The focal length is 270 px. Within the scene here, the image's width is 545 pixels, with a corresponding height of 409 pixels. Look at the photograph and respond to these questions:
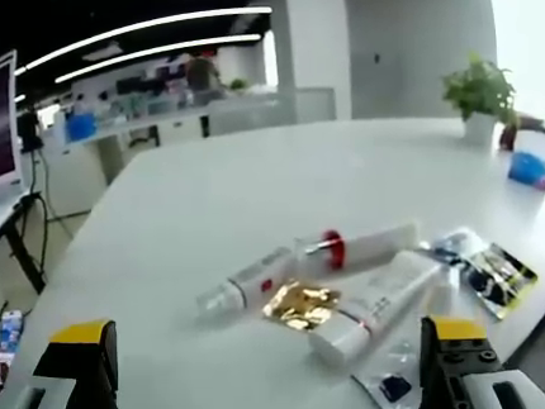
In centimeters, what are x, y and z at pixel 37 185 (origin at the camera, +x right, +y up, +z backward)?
(-238.4, 20.7, -195.0)

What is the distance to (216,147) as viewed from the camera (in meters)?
0.937

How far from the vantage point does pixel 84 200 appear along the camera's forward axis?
2193 millimetres

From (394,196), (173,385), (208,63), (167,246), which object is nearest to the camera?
(173,385)

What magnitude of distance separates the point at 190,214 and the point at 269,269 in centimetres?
24.3

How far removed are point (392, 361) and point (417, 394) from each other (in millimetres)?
41

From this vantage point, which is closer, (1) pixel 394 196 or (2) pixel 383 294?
(2) pixel 383 294

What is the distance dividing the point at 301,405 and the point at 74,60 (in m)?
6.002

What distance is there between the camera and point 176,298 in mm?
282

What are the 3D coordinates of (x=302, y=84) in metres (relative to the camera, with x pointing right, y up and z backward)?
(0.320, 1.254, -2.600)

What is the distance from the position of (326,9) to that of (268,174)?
2630 mm

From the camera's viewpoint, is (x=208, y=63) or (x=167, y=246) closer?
(x=167, y=246)

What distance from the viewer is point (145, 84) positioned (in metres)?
4.344

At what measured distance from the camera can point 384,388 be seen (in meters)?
0.164

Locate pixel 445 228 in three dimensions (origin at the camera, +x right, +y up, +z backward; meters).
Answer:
(0.270, -0.036, -0.355)

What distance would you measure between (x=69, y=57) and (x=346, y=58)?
496.1 centimetres

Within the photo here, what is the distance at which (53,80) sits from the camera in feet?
11.865

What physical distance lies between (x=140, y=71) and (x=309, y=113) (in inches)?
159.26

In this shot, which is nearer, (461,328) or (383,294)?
(461,328)

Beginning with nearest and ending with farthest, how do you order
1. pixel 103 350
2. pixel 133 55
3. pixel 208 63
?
1. pixel 103 350
2. pixel 208 63
3. pixel 133 55

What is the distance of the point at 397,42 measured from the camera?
7.747ft

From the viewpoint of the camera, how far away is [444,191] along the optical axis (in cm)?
46.8

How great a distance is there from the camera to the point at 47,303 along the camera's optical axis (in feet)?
0.842
